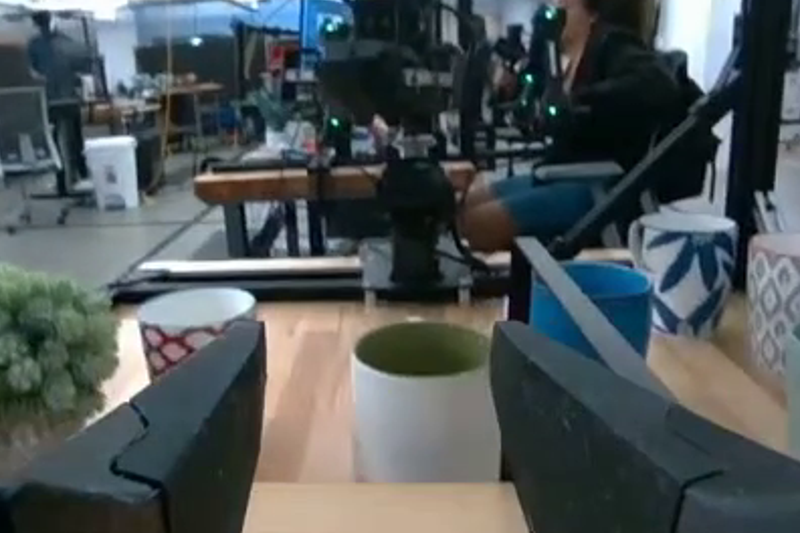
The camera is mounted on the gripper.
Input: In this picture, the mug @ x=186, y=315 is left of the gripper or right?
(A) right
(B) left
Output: B
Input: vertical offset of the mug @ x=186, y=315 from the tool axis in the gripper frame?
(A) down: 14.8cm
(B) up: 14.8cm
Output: A
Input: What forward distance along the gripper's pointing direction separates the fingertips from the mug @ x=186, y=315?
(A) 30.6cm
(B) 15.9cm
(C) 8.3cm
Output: A
